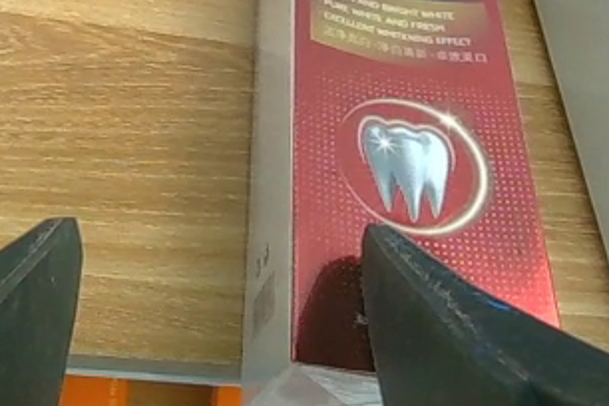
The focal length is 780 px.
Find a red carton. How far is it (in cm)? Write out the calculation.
Location: (385, 100)
Edge pixels: (257, 92), (515, 102)
Span in pixels = sqrt((515 - 257)^2 + (102 - 92)^2) = 258 px
Physical span: about 6.2 cm
Depth = focal length * physical span / span in pixels = 780 * 6.2 / 258 = 18.7 cm
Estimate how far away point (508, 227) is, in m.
0.161
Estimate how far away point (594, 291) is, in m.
0.203
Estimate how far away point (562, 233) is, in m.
0.211
